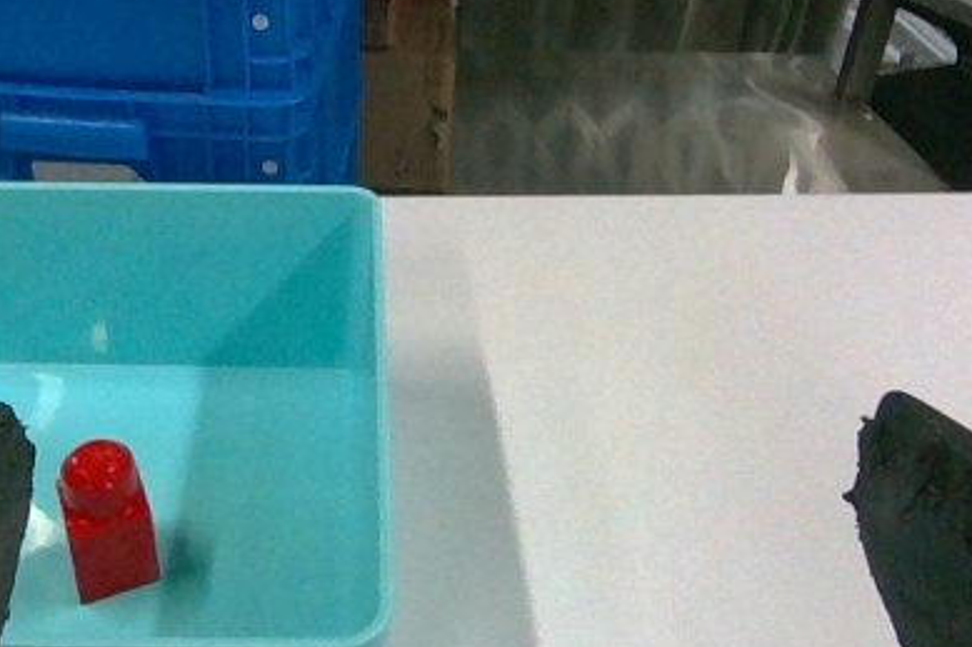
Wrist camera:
The crate located at 198,328 lies to the gripper's left.
Aligning the claw with the red block in the gripper's own frame takes 10.0 centimetres to the left and 19.7 centimetres down.
The approach depth from the fingertips to the crate located at 198,328 is about 31.1 centimetres.
For the fingertips to be even with the red block, the arm must advance 18.0 centimetres.
